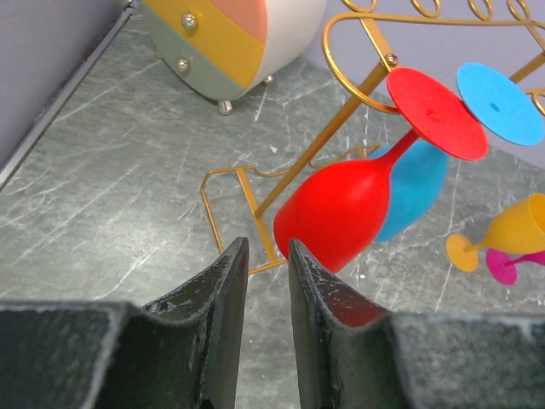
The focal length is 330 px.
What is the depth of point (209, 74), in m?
0.512
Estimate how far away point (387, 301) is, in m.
0.525
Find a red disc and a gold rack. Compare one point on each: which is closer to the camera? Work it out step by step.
Red disc: at (430, 106), depth ≈ 20.5 cm
Gold rack: at (366, 85), depth ≈ 23.3 cm
Depths: 20.5 < 23.3
Closer: red disc
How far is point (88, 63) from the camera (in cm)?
53.8
